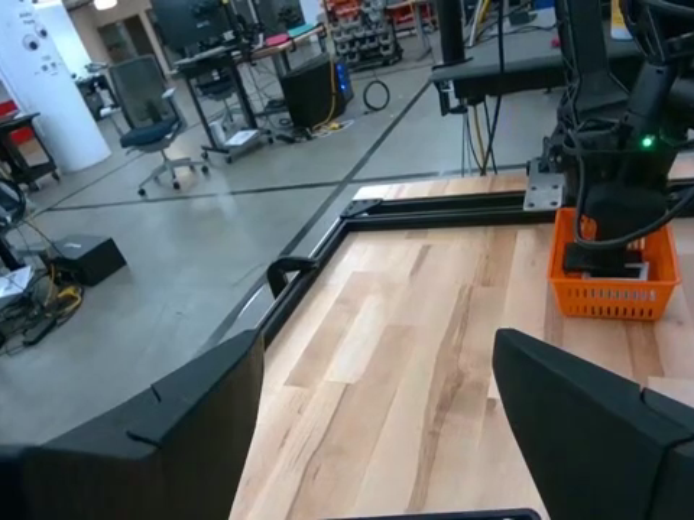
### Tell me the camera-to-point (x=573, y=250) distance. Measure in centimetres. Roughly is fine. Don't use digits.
Fifty centimetres

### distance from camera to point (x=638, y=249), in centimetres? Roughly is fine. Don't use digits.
Fifty-one centimetres

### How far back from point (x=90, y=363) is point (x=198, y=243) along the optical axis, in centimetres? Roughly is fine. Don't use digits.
Ninety-two centimetres

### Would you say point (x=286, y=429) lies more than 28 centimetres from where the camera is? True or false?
True

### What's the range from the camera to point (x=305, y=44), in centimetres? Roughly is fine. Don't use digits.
Five hundred thirty-six centimetres

